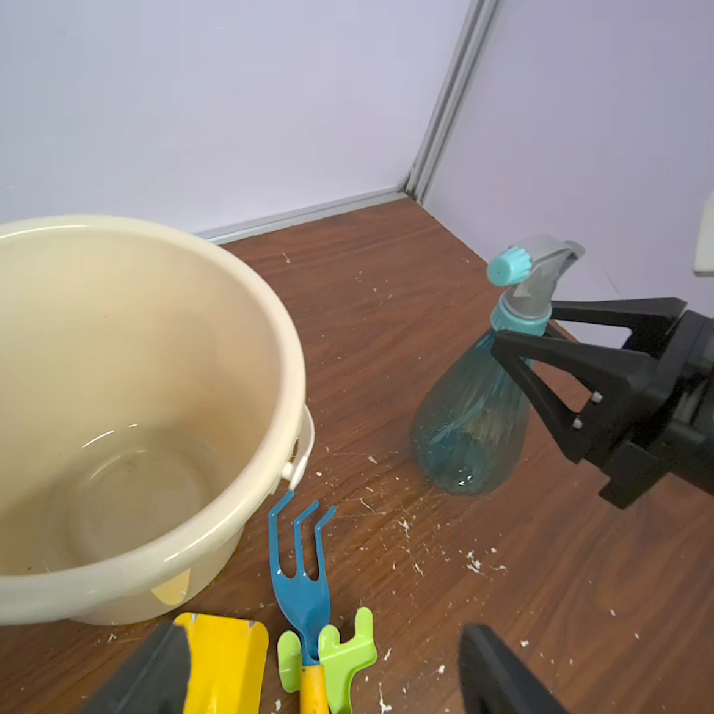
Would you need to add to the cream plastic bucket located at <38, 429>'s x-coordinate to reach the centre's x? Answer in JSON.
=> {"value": "yes"}
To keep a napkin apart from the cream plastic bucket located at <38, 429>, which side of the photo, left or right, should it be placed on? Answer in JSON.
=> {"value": "right"}
